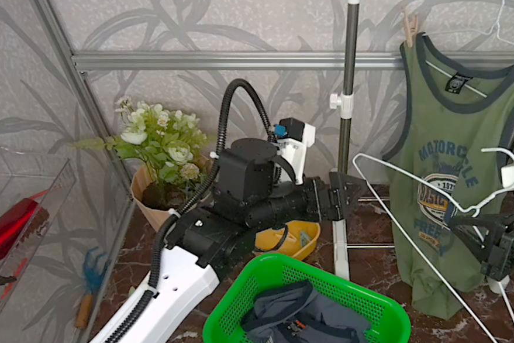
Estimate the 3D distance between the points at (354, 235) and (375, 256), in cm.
8.5
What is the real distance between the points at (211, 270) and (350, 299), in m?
0.50
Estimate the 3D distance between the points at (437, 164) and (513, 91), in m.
0.23
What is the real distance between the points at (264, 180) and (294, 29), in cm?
54.2
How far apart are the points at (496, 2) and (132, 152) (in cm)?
82.3
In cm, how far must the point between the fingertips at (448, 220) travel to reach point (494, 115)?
25.3
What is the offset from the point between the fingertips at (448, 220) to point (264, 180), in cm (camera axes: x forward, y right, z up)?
-8.2, -25.2, 4.8
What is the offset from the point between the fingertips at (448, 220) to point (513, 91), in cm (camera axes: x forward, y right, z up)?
9.7, 13.7, 21.2
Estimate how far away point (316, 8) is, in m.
0.90
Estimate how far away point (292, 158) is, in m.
0.62
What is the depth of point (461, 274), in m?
0.93
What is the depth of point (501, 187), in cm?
53.6
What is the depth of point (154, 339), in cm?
45.1
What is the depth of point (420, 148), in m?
0.96
